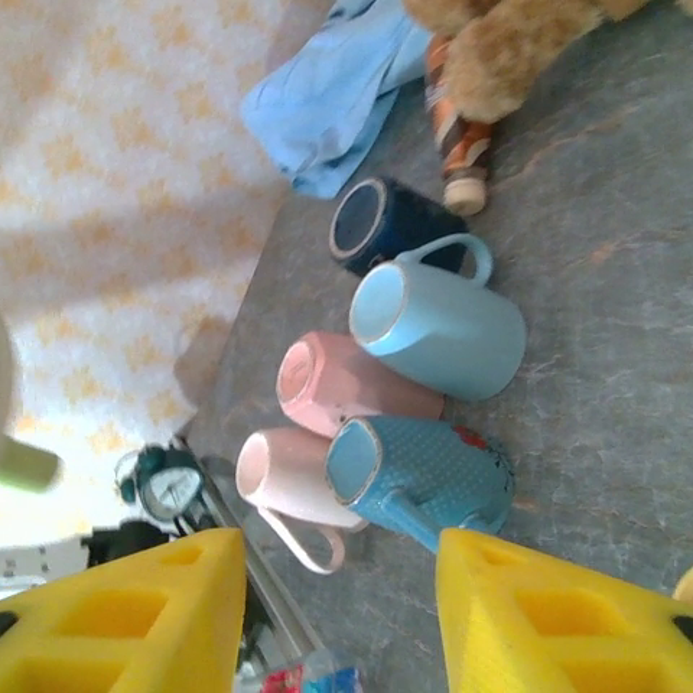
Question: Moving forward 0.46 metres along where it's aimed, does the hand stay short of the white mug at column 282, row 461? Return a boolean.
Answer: false

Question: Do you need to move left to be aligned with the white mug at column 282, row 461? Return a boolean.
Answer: true

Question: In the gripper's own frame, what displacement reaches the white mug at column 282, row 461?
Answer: 0.044 metres to the left, then 0.193 metres down, then 0.273 metres forward

